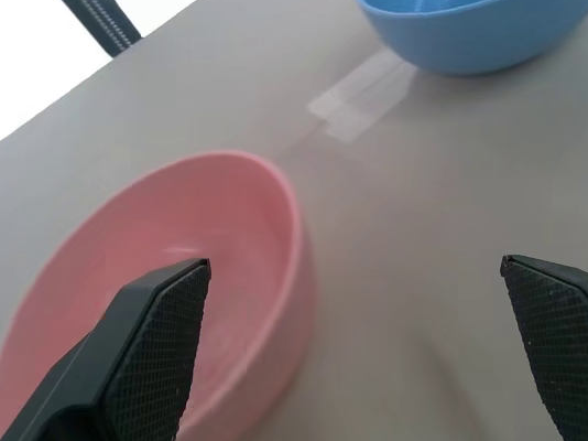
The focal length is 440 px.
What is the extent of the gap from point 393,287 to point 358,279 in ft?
0.060

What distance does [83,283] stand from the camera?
9.01 inches

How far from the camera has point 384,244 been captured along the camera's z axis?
8.22 inches

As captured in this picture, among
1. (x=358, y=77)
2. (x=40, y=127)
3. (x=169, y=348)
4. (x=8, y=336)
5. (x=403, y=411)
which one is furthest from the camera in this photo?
(x=40, y=127)

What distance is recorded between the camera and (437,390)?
0.152 meters

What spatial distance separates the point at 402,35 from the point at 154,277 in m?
0.191

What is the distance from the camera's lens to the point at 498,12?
0.188m

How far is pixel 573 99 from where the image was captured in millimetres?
210

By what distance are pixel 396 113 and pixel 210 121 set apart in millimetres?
179

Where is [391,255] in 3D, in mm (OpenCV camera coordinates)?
(46, 16, 203)

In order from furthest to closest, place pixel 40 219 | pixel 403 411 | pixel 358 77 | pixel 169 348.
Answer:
pixel 40 219 → pixel 358 77 → pixel 403 411 → pixel 169 348

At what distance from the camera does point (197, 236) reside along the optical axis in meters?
0.243

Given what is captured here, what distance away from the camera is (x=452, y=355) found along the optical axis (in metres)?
0.157

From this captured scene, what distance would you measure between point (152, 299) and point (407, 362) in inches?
4.72

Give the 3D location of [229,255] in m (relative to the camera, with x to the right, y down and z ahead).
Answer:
(-0.034, 0.019, 0.236)

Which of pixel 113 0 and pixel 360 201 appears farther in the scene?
pixel 113 0

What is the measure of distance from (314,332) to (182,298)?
11.9cm

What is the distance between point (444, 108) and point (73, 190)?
355 mm

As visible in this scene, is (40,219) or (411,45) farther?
(40,219)

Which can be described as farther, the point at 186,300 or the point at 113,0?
the point at 113,0

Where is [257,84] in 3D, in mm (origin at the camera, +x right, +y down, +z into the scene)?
(-32, -120, 389)

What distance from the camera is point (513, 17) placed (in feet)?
0.623

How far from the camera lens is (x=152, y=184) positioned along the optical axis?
22.9 centimetres
